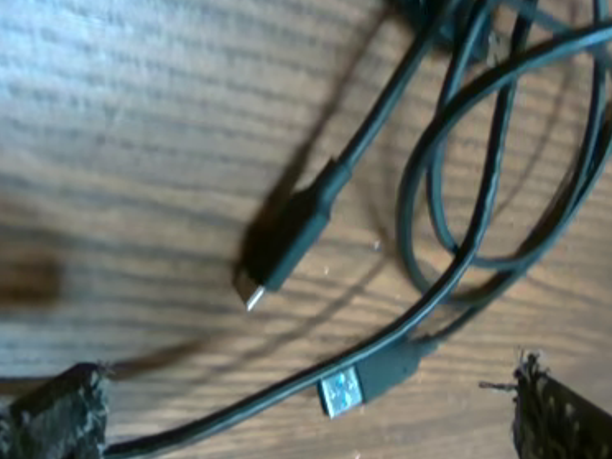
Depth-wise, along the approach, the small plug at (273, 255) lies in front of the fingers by 0.040 metres.
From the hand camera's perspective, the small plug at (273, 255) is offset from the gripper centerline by 0.005 metres up.
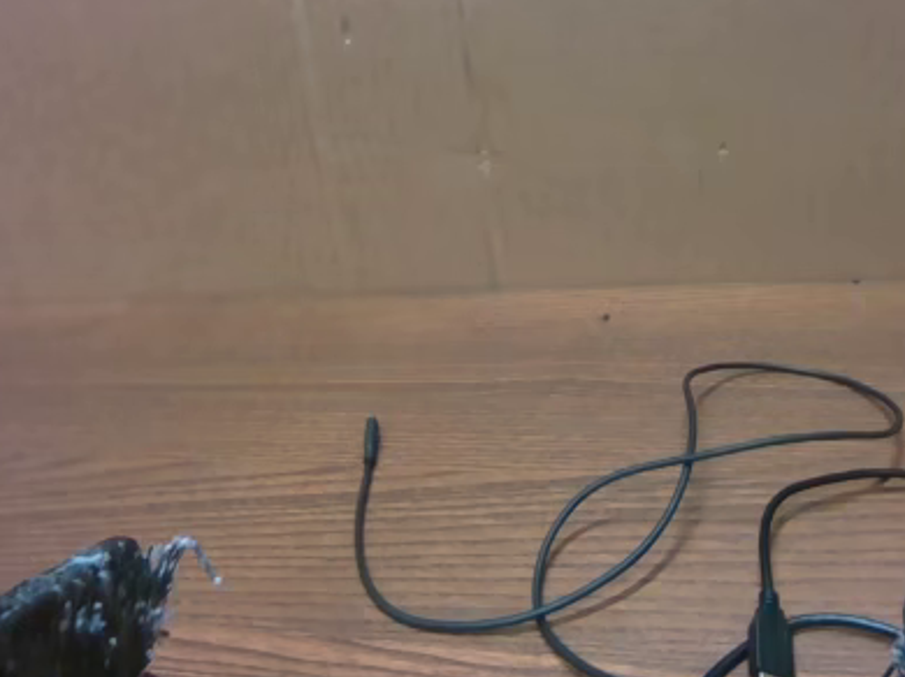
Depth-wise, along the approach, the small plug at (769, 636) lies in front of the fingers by 0.142 metres.
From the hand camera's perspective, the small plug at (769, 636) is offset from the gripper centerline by 0.169 metres down.
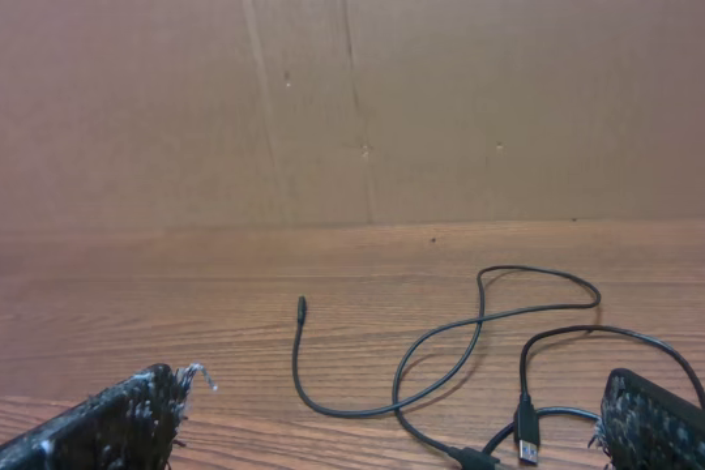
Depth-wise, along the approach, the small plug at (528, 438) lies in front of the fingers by 0.128 metres.
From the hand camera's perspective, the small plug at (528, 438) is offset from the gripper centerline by 0.170 metres down.
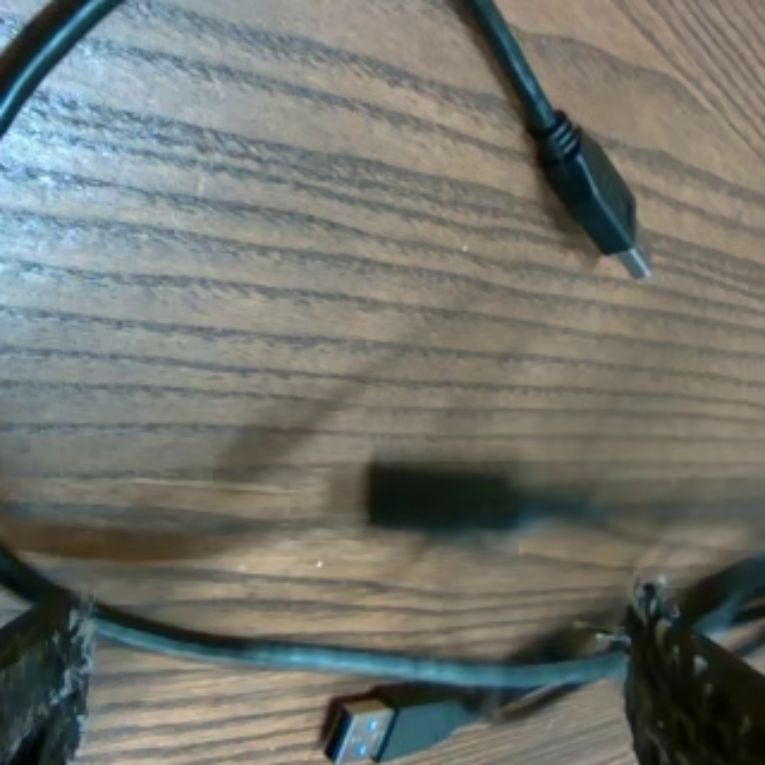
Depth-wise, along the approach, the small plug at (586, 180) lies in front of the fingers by 0.103 metres.
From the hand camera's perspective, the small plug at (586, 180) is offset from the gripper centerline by 0.034 metres up.
